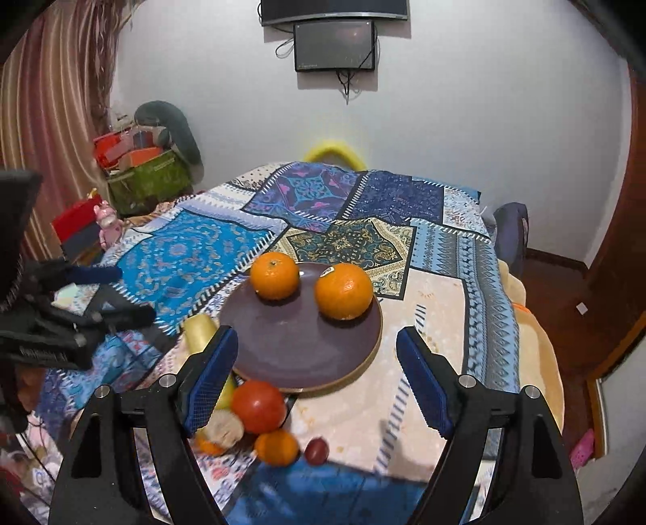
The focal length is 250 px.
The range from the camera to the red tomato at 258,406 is seventeen centimetres.
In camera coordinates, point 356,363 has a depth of twenty-three centimetres.
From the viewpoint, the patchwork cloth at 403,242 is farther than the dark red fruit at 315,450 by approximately twenty-four centimetres.
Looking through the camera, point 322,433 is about nineteen centimetres away.
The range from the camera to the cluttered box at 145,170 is one hundred twelve centimetres.
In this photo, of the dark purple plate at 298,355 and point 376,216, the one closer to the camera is the dark purple plate at 298,355.
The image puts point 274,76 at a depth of one hundred three centimetres.
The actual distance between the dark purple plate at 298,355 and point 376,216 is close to thirty-one centimetres.
